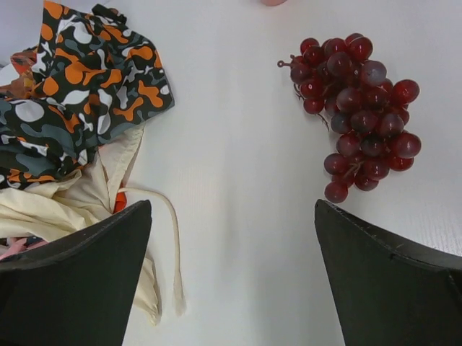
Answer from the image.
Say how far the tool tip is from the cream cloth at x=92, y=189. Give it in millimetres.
Roughly 342 mm.

